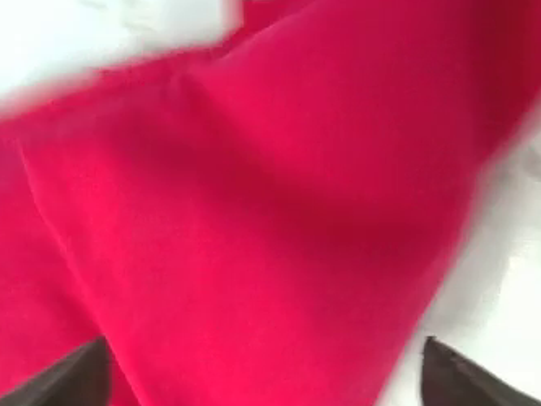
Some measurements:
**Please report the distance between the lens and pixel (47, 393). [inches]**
4.2

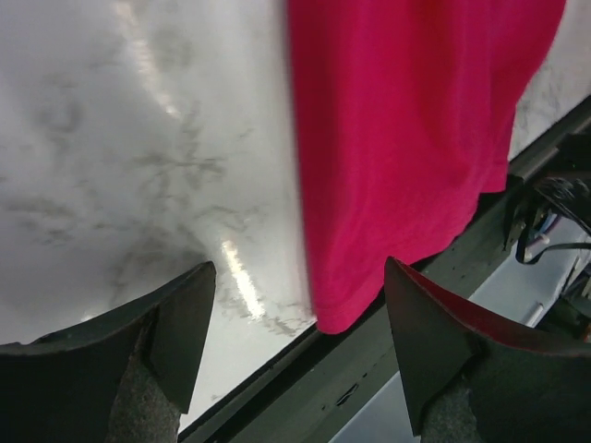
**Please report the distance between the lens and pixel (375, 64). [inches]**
6.0

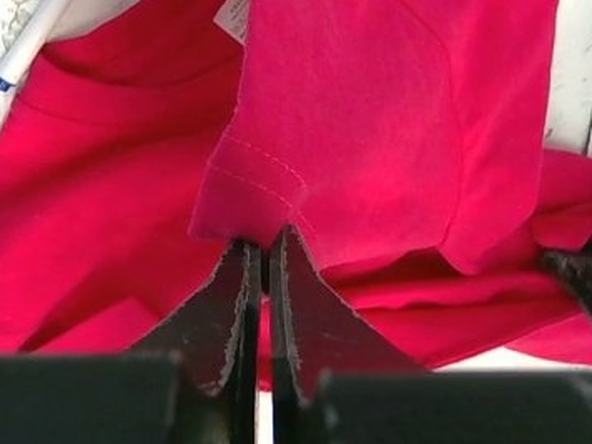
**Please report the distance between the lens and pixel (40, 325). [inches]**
11.9

